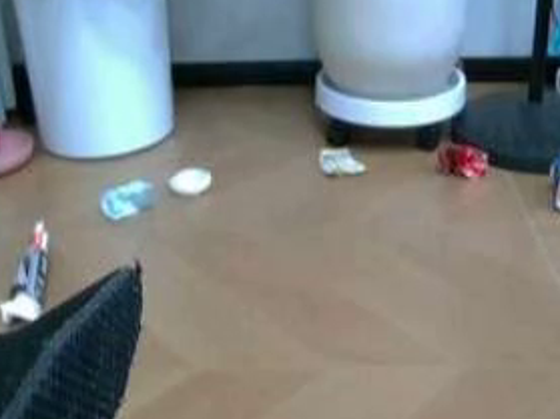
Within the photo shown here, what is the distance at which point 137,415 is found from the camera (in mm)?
919

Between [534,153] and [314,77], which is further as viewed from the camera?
[314,77]

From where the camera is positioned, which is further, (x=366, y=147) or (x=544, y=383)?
(x=366, y=147)

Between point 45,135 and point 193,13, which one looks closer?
point 45,135

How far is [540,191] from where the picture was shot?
1401 mm

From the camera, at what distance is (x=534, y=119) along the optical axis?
1.606 metres

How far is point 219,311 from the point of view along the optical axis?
1114 mm

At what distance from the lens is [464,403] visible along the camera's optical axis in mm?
884

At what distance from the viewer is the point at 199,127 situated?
72.32 inches

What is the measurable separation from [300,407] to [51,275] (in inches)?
22.49

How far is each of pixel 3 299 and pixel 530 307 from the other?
3.011 ft

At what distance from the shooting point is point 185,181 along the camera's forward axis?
151.0 cm

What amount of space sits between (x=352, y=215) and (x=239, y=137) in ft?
1.636

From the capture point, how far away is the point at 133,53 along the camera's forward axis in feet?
5.439

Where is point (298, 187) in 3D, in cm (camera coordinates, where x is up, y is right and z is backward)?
(3.7, 4.5, -149.2)

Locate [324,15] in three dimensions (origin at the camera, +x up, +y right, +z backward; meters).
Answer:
(0.353, 0.112, -1.601)

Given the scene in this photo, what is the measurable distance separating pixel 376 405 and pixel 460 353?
0.168 meters
